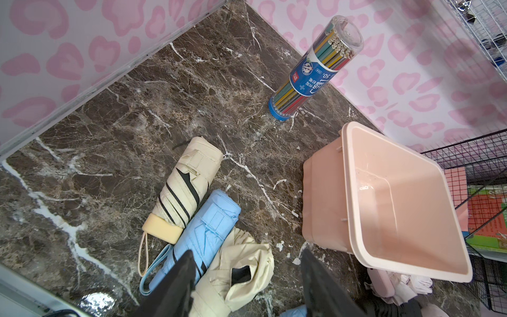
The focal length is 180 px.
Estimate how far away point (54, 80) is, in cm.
27.4
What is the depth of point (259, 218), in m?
0.35
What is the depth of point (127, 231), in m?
0.26
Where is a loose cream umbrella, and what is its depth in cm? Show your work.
Pixel: (236, 269)
Endpoints: (208, 267), (254, 296)
Span in the image = √((254 − 208)² + (296 − 267)²) = 54 px
True span ≈ 7.3 cm
Depth = focal length × true span ÷ span in the image = 180 × 7.3 ÷ 54 = 24.3 cm
